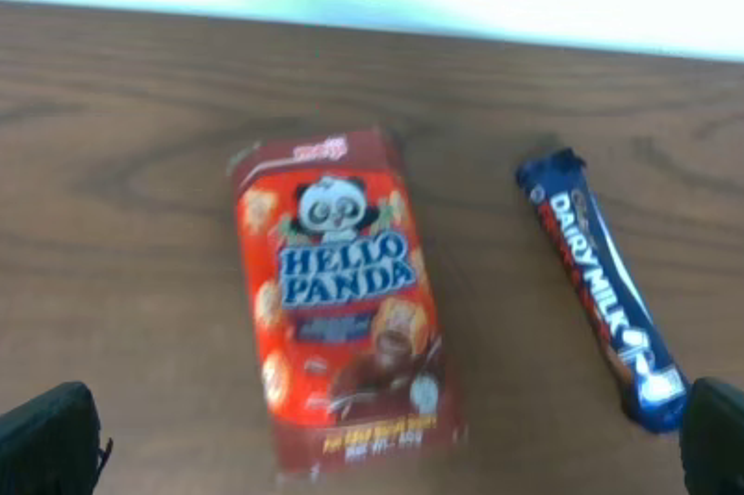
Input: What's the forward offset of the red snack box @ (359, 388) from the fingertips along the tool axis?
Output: Around 4.5 in forward.
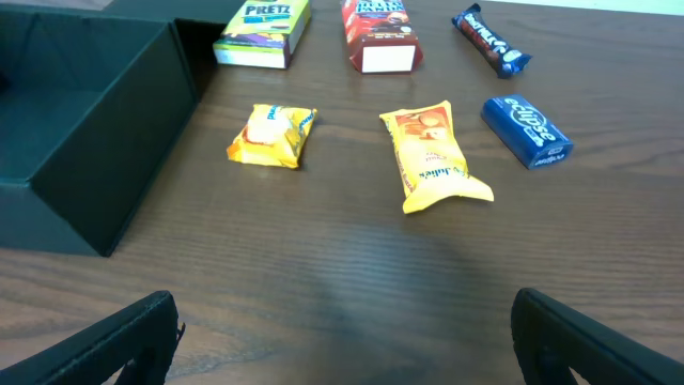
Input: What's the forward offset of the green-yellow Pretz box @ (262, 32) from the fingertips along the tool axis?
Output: Around 13.7 in forward.
